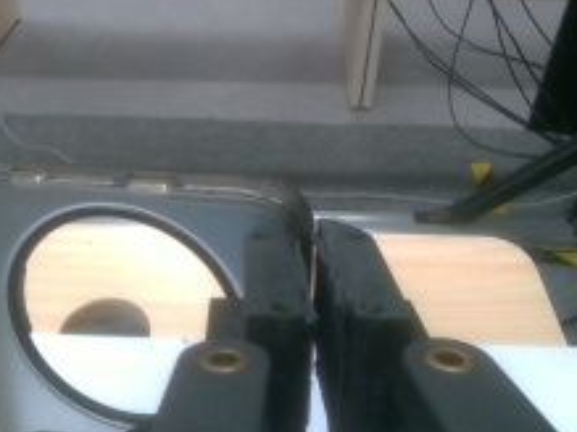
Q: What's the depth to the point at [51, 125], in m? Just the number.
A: 1.55
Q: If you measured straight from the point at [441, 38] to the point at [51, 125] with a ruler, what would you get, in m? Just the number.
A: 1.24
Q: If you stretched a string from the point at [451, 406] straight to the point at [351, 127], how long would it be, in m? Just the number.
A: 1.55
